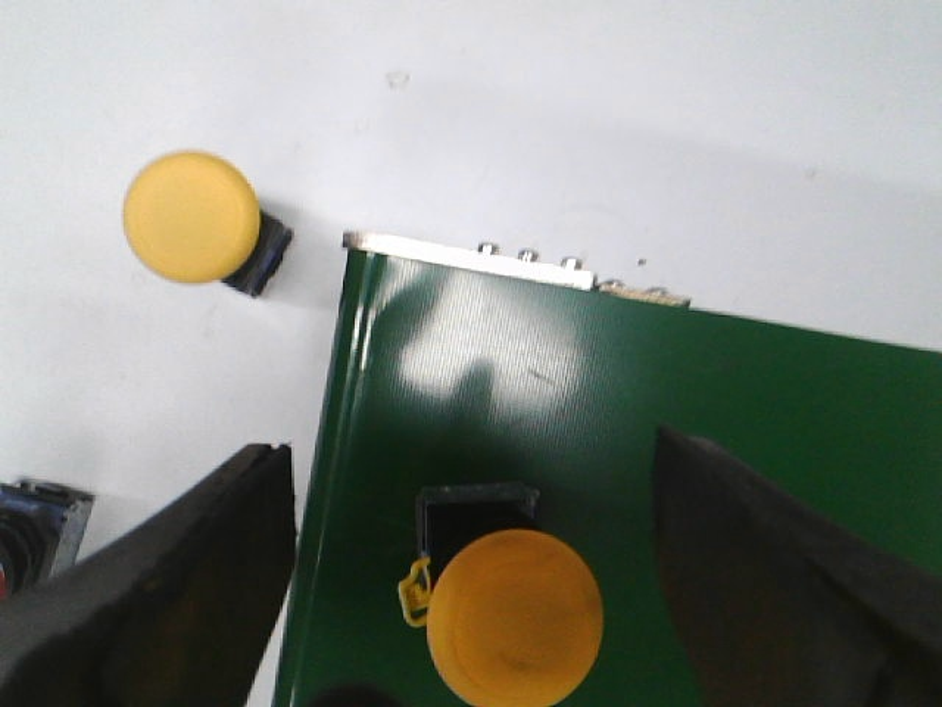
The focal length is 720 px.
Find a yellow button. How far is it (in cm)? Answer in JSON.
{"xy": [192, 205], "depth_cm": 21.2}
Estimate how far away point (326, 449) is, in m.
0.225
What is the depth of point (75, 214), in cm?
28.1
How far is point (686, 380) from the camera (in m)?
0.235
